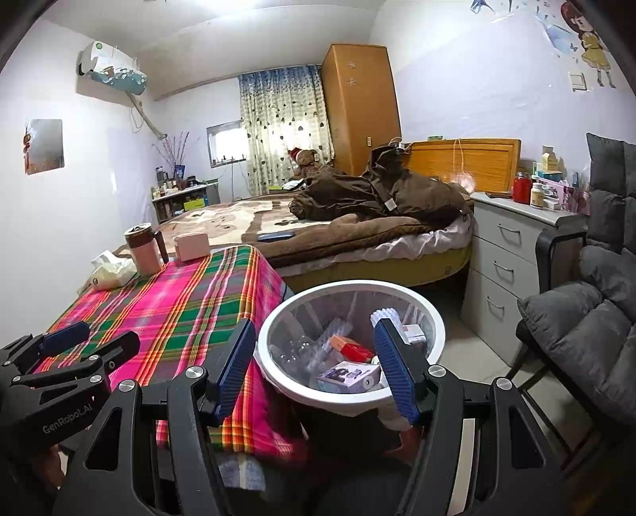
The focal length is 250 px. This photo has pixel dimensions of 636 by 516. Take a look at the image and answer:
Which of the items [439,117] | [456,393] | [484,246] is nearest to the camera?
[456,393]

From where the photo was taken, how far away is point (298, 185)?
8.327 feet

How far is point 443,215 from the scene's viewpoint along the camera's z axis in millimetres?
808

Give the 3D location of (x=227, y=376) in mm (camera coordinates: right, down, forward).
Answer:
(-31, 41, 80)

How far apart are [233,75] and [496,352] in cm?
344.7

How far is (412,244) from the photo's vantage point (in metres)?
0.814

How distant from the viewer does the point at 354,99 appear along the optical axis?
184.6 centimetres

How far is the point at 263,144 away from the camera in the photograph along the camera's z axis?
8.441 feet

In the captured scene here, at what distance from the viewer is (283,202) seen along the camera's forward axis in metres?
1.718

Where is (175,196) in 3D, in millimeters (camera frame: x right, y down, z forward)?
(-1559, -772, 2418)

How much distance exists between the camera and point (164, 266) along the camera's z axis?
613 millimetres

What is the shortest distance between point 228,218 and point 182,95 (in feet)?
7.511

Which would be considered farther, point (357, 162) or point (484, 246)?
point (357, 162)

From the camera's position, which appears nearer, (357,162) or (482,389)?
(482,389)

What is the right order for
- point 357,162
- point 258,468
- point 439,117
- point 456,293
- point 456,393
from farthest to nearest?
point 357,162
point 439,117
point 456,293
point 258,468
point 456,393

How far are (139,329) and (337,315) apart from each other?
0.352 metres

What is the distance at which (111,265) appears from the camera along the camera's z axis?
0.508 meters

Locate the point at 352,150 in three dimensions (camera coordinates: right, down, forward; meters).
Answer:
(0.372, -1.022, 2.028)

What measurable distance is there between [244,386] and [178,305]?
25.6 cm

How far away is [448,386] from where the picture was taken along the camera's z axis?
6.6cm

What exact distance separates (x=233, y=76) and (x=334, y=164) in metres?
1.715

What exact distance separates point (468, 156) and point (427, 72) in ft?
2.756
